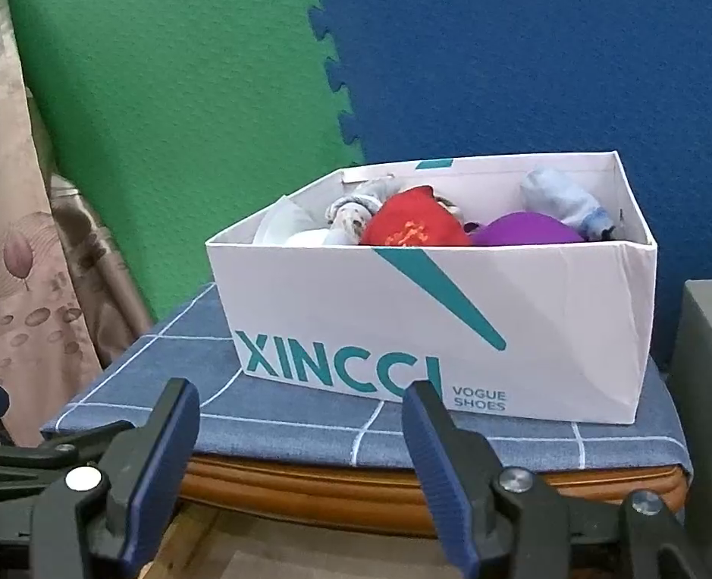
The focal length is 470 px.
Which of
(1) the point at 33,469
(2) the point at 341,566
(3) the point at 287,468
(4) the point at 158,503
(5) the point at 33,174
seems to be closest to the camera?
(4) the point at 158,503

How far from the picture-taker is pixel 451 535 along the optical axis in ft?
0.268

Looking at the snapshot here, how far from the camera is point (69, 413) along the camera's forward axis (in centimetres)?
34.2

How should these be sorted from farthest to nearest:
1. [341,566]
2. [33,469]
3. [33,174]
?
[33,174], [341,566], [33,469]

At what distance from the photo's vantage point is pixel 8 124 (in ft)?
2.064

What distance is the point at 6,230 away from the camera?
0.661 m

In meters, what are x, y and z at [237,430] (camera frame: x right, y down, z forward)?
(-0.076, 0.093, 0.290)

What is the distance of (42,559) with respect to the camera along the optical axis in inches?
2.10

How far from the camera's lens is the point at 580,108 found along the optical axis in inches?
19.69

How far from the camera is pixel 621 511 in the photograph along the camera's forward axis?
7.5 centimetres

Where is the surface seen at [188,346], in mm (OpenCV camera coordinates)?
(-164, 58, 439)

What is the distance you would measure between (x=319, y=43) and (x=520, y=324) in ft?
1.614

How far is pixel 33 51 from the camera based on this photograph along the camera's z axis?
68.7 cm

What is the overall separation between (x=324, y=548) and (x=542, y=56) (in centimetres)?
61.4

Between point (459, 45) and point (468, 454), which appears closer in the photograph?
point (468, 454)

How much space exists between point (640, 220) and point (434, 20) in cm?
40.3

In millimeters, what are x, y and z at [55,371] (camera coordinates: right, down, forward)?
(-535, 157, 708)

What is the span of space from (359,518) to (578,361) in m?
0.155

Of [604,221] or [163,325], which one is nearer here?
[604,221]

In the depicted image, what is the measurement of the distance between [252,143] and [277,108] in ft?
0.243

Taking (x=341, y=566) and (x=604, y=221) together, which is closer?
(x=604, y=221)

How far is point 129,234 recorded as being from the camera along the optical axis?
84.4 cm

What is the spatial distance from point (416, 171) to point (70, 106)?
722mm
